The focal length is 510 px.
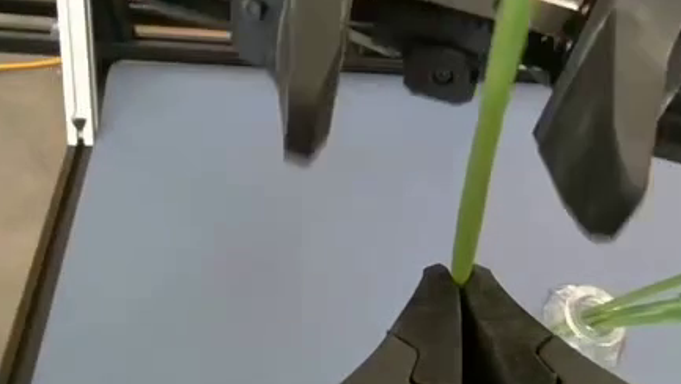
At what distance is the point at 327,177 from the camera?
482mm

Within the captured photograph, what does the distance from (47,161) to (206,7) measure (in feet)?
5.063

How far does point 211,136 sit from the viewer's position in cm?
49.9

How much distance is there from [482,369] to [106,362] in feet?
1.171

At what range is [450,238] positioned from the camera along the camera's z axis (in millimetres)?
451

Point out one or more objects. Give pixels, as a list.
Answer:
- green stem (489, 107)

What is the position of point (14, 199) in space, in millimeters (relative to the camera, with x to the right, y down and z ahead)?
(-828, 20, 1425)

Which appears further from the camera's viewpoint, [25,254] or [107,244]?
[25,254]

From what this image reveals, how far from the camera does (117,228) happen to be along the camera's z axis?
433mm

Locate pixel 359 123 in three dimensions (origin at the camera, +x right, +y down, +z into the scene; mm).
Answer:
(21, -70, 525)

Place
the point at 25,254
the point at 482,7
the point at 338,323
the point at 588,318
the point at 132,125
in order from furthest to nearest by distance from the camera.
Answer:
the point at 25,254 → the point at 132,125 → the point at 338,323 → the point at 588,318 → the point at 482,7

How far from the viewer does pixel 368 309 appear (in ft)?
1.329

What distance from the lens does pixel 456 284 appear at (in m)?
0.093

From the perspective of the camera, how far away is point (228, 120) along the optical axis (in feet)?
1.684

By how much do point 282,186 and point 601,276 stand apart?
0.303 meters

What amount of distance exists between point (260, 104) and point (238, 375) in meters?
0.271

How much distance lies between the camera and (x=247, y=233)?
43.9 centimetres

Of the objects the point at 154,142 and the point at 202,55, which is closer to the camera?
the point at 154,142
